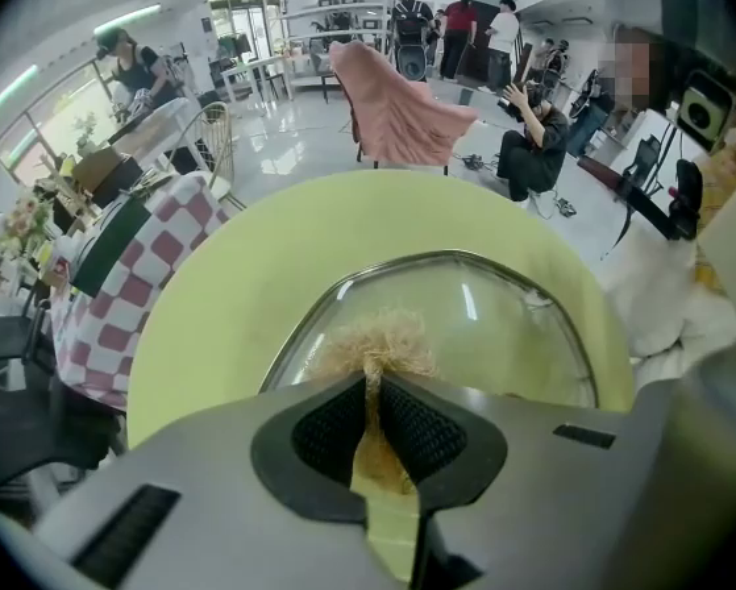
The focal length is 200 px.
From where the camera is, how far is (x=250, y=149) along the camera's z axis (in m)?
1.64

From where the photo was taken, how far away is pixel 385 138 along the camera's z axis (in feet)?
2.76

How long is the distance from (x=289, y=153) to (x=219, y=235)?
197.3 cm

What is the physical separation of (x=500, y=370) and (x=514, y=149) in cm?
161.3

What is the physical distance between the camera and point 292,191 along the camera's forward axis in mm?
229

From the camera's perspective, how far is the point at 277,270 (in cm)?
18.3

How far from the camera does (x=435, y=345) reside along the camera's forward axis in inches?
6.18

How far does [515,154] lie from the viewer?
3.193 ft

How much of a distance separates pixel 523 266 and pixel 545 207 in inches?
73.40

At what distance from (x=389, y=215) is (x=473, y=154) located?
190.9 centimetres

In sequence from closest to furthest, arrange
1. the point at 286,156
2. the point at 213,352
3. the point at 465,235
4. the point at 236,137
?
1. the point at 213,352
2. the point at 465,235
3. the point at 286,156
4. the point at 236,137

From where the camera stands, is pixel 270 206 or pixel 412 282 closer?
pixel 412 282

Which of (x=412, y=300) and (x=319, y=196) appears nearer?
(x=412, y=300)

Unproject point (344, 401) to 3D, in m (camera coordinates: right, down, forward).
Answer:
(-0.011, 0.049, 0.087)

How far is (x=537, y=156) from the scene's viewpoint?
88.2cm

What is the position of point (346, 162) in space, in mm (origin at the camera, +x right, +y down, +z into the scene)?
(-183, -1125, 1479)

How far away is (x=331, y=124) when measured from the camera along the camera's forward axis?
1.83 meters
